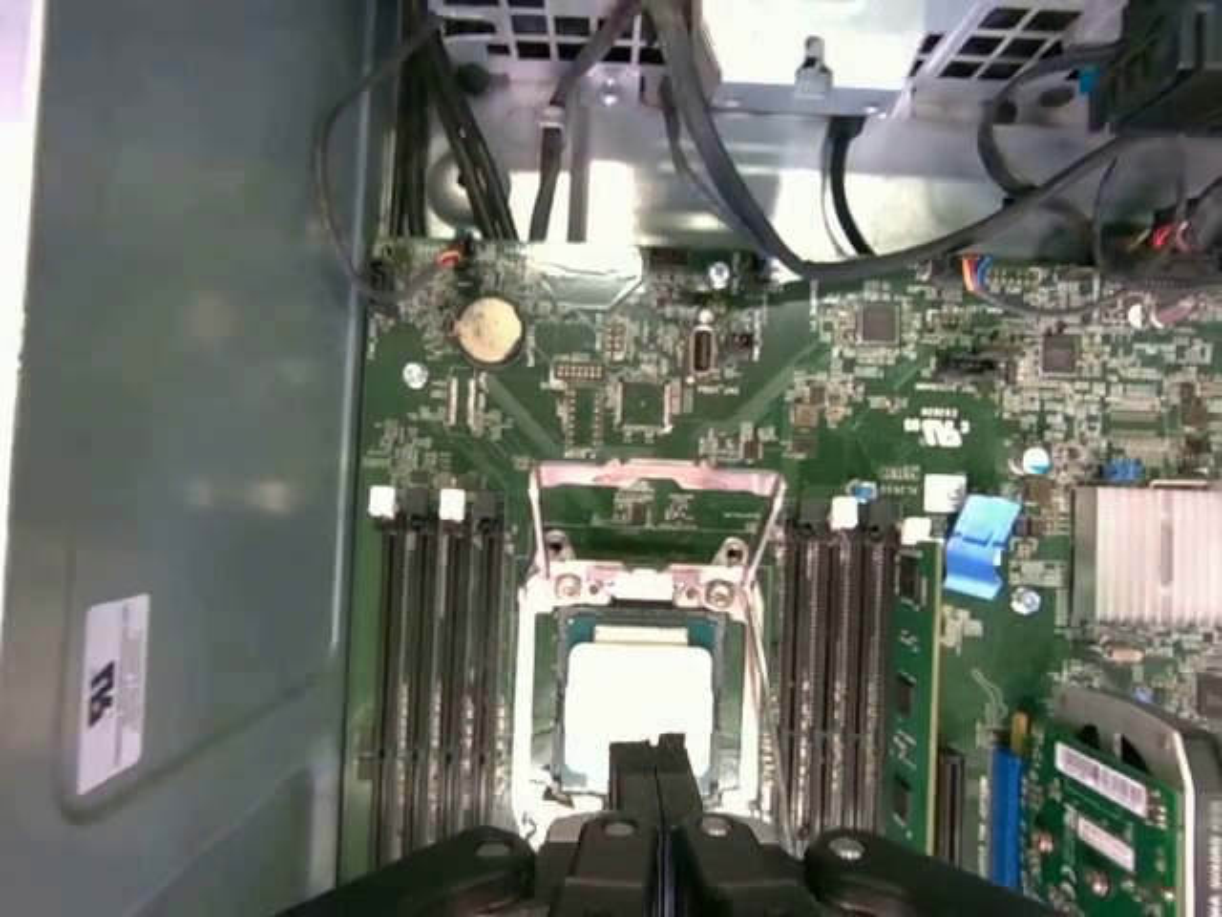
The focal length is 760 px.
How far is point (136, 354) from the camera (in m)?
0.127
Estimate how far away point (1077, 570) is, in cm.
23.4
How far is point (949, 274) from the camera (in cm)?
24.0
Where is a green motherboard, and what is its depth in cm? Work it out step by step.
Position in the image: (898, 396)
Edges: (354, 560), (1074, 560)
Size in the image = 1074 - 354 = 720 px
Actual size ≈ 22.5 cm
Depth = focal length * actual size / size in the image = 760 * 22.5 / 720 = 23.8 cm
